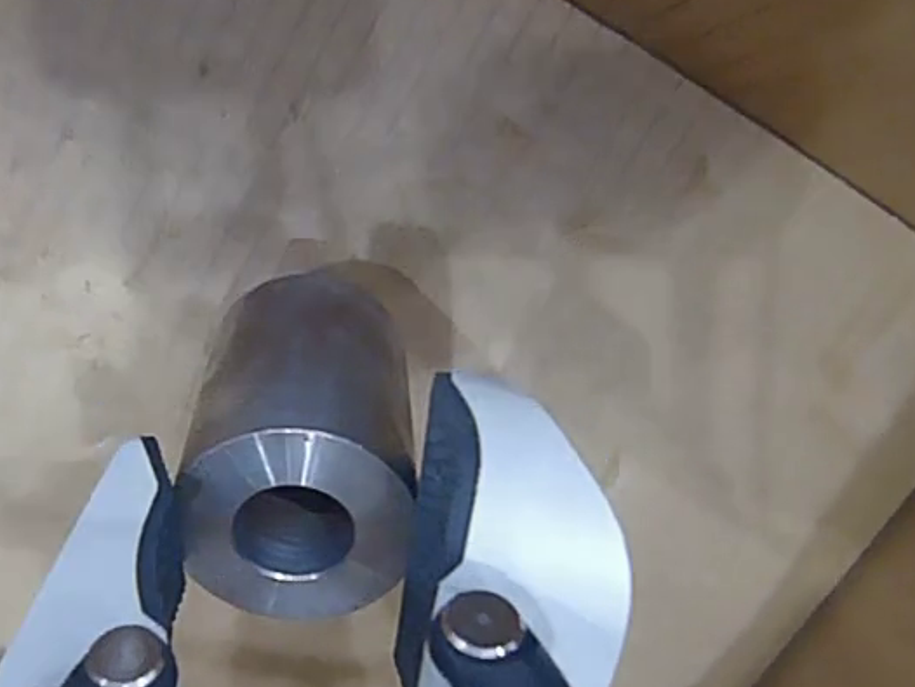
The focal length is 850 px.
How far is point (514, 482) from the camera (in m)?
0.101
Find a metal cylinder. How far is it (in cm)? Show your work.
Position in the image: (296, 479)
Opposite edges: (187, 445), (409, 445)
Size in the image = 409 - 187 = 222 px
Physical size ≈ 3.1 cm
Depth = focal length × physical size / size in the image = 850 × 3.1 / 222 = 11.9 cm
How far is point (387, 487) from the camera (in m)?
0.114
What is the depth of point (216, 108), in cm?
17.1
